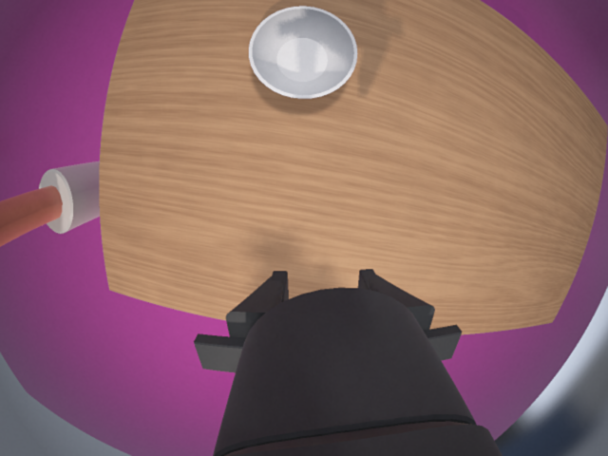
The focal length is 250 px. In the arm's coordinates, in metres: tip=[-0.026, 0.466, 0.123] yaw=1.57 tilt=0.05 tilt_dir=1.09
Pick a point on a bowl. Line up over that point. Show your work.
Bowl: at (303, 52)
Going straight down, the gripper lands at: (308, 221)
Gap right in the picture ~ -0.003 m
Gap up in the picture ~ 0.175 m
Picture right, in the arm's axes = (cos(yaw), sin(yaw)) = (cos(1.57), sin(1.57)) = (0.001, 1.000)
Picture up, in the arm's axes = (-sin(yaw), cos(yaw)) = (-1.000, 0.001)
Move = gap right * picture right + gap up * picture up = -0.003 * (0.001, 1.000) + 0.175 * (-1.000, 0.001) = (-0.175, -0.003) m
Target = tip + move = (-0.026, 0.466) + (-0.175, -0.003) = (-0.201, 0.463) m
Distance to move = sqrt((-0.175)**2 + (-0.003)**2) = 0.175 m
Lined up before moving (within 0.02 m)? 0.175 >= 0.02, so no
